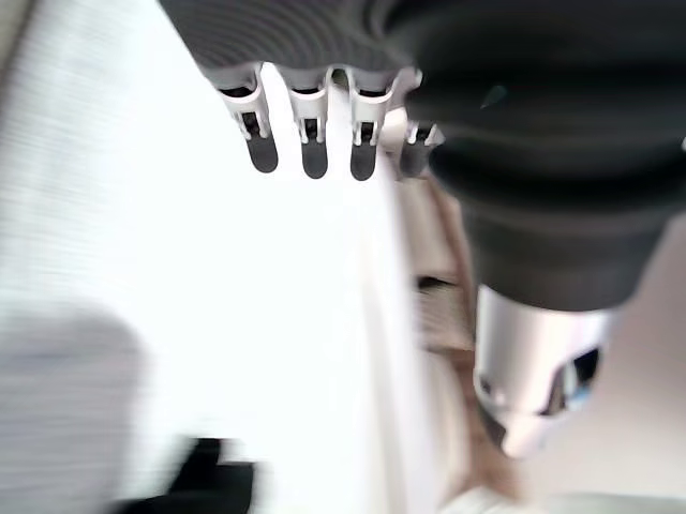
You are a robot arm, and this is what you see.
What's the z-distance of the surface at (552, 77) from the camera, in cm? 6.3 cm.
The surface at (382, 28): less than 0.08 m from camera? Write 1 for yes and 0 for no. 1
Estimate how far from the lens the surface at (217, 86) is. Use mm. 106 mm.
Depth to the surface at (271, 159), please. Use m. 0.193 m.
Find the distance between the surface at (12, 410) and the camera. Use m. 0.246 m.
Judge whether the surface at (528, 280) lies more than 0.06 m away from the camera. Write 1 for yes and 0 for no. 1
